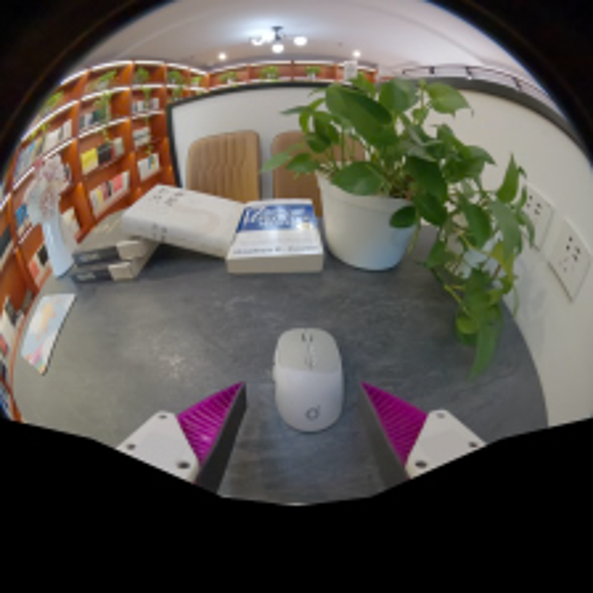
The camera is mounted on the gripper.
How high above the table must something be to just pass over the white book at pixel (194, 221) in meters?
0.103 m
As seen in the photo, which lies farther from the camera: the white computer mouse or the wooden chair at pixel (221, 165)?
the wooden chair
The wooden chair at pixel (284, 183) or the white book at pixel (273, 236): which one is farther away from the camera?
the wooden chair
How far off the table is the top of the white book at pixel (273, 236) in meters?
0.033 m
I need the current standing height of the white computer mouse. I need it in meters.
0.038 m
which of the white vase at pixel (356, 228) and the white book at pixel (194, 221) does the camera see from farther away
the white book
